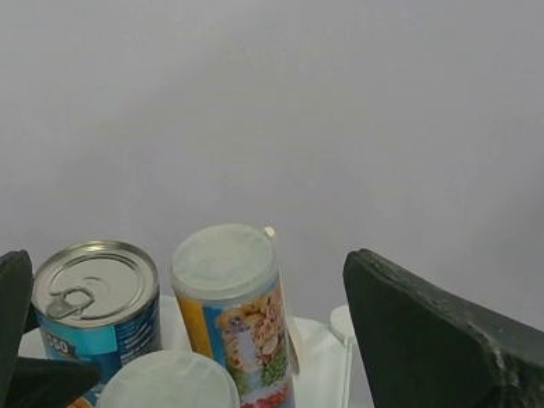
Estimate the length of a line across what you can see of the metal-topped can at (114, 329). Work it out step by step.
Real span ≈ 7.3 cm
Edges: (46, 348), (159, 318)
Span in the image = √((159 - 46)² + (348 - 318)²) = 117 px
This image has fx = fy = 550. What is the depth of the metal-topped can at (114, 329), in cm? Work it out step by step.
Distance = focal length · real span / span in the image = 550 · 7.3 / 117 = 34.3 cm
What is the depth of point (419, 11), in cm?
45.1
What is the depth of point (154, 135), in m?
0.574
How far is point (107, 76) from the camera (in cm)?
55.3
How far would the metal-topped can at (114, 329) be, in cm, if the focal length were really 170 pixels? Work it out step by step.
Distance = focal length · real span / span in the image = 170 · 7.3 / 117 = 10.6 cm
